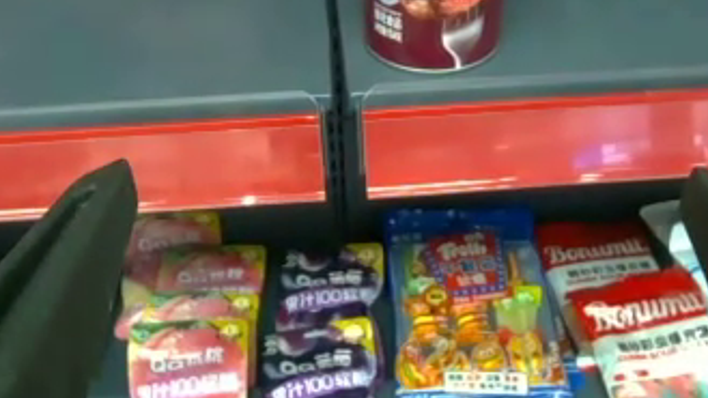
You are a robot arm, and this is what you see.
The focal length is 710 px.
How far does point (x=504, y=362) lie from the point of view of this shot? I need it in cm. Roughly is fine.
64

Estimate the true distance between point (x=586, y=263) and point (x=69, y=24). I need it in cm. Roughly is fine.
54

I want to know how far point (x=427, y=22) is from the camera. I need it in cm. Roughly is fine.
31

